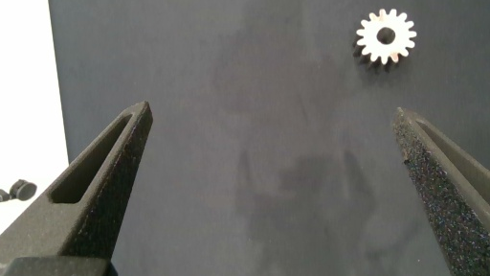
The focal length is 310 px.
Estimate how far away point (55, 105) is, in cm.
37.0
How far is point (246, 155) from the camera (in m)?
0.33
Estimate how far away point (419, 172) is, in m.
0.11
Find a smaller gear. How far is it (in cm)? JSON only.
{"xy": [383, 42], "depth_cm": 29.8}
